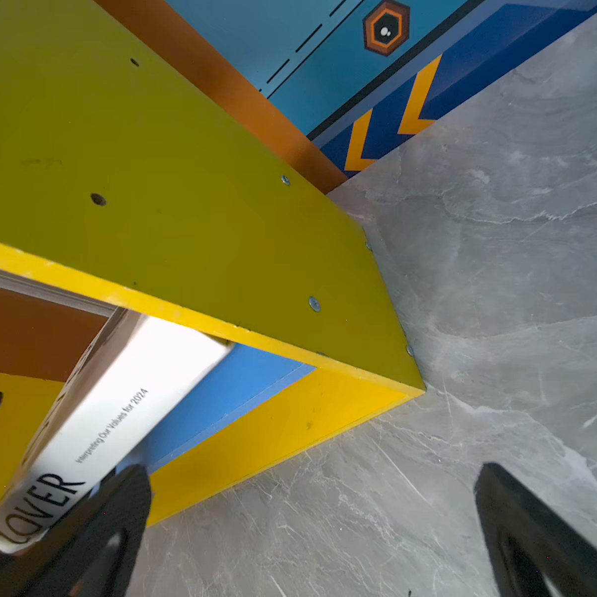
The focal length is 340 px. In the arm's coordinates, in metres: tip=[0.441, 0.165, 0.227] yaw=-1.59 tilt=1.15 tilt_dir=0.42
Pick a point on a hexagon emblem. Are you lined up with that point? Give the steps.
Hexagon emblem: at (386, 21)
Going straight down, the gripper lands at: (518, 482)
Error right in the image ≈ 0.017 m, ignoring height (the point only appears left of the landing spot because of the viewpoint)
Error up in the image ≈ 0.358 m
Image right, in the arm's axes = (cos(yaw), sin(yaw)) = (cos(-1.59), sin(-1.59)) = (-0.019, -1.000)
Image up, in the arm's axes = (-sin(yaw), cos(yaw)) = (1.000, -0.019)
Move = error right * image right + error up * image up = 0.017 * (-0.019, -1.000) + 0.358 * (1.000, -0.019) = (0.358, -0.024) m
New position = tip + move = (0.441, 0.165) + (0.358, -0.024) = (0.799, 0.141) m
Distance to move = sqrt(0.358^2 + (-0.024)^2) = 0.359 m
Lined up (within 0.02 m)? 0.359 >= 0.02, so no
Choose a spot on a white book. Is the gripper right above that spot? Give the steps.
White book: at (148, 359)
Going straight down, the gripper lands at: (518, 482)
Error right in the image ≈ -0.109 m
Error up in the image ≈ 0.056 m
Image right, in the arm's axes = (cos(yaw), sin(yaw)) = (cos(-1.59), sin(-1.59)) = (-0.019, -1.000)
Image up, in the arm's axes = (-sin(yaw), cos(yaw)) = (1.000, -0.019)
Move = error right * image right + error up * image up = -0.109 * (-0.019, -1.000) + 0.056 * (1.000, -0.019) = (0.058, 0.108) m
New position = tip + move = (0.441, 0.165) + (0.058, 0.108) = (0.499, 0.273) m
Distance to move = sqrt(0.058^2 + 0.108^2) = 0.123 m
Lined up (within 0.02 m)? 0.123 >= 0.02, so no
